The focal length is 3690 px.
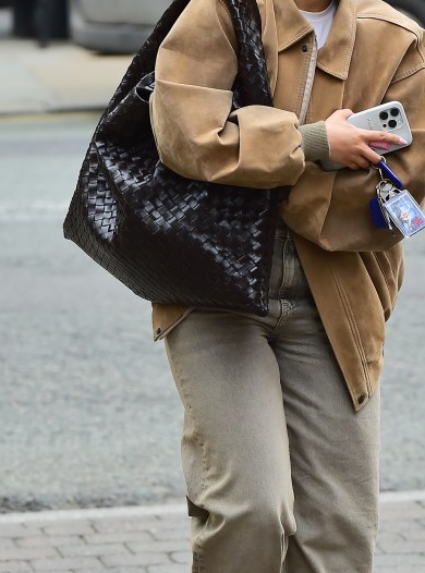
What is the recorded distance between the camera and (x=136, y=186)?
679 cm

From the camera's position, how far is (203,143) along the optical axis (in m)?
6.52

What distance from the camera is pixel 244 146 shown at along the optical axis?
653cm

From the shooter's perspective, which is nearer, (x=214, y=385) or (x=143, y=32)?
(x=214, y=385)

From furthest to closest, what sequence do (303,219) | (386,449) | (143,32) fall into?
(143,32), (386,449), (303,219)

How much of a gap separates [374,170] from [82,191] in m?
0.59

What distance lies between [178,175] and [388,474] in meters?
5.05

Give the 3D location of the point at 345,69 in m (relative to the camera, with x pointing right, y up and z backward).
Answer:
(0.25, 0.40, -6.87)

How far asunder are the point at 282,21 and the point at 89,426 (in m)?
5.85

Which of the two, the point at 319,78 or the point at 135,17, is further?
the point at 135,17

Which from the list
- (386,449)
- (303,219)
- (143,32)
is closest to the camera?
(303,219)

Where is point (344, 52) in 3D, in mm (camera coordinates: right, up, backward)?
(247, 435, -6872)

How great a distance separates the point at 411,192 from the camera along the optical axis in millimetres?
6872

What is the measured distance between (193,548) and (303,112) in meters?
0.86

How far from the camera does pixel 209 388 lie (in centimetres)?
685

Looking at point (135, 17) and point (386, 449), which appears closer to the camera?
point (386, 449)

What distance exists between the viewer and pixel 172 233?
21.9 feet

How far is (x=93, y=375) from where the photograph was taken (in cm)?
1375

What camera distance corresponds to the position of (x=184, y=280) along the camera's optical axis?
675 centimetres

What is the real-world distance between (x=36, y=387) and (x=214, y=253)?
6.80 m

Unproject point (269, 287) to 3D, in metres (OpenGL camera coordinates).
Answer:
(0.11, 0.00, -6.93)

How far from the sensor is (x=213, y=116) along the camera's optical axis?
21.6 ft

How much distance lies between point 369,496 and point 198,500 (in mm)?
398
